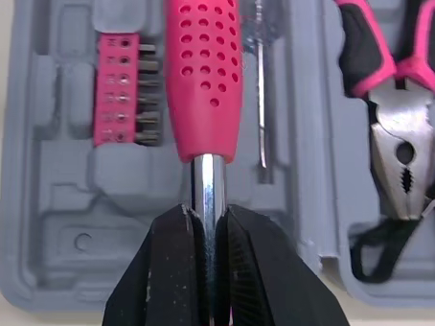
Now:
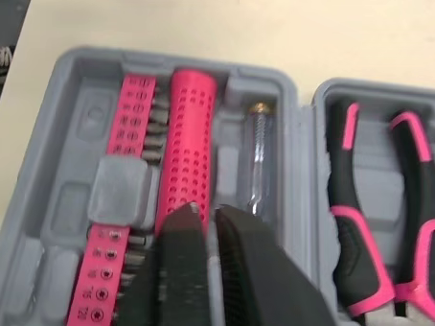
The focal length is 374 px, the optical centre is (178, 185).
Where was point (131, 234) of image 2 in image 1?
[141, 41]
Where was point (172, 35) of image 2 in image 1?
out of view
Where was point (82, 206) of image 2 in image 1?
[85, 26]
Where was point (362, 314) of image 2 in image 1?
[366, 91]
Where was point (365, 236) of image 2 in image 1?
[369, 19]
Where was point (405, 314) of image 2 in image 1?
[405, 87]
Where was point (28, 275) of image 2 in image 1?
[47, 91]
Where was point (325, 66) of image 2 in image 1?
out of view
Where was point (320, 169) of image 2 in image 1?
out of view
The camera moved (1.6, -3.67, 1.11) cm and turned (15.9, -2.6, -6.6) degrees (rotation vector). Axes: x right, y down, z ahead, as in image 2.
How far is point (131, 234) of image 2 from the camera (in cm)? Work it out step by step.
In image 1: (141, 41)
Lens distortion: small
With the camera's turn undone = (141, 41) rotated by (-15.9, 2.6, 6.6) degrees = (170, 149)
Disparity in y = 149 - 234 = -85 px
Pixels from centre = 149 - 185 = -36 px
Depth = (focal length * move down - pixels from centre * move ahead) / disparity = (374 * (-3.67) - (-36) * 1.11) / (-85) = (-1372.58 - (-39.96)) / (-85) = -1332.62 / (-85) = 15.7 cm
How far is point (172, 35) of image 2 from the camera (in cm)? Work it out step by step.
In image 1: out of view, so can't triangulate
Depth by eye ~ 21.7 cm
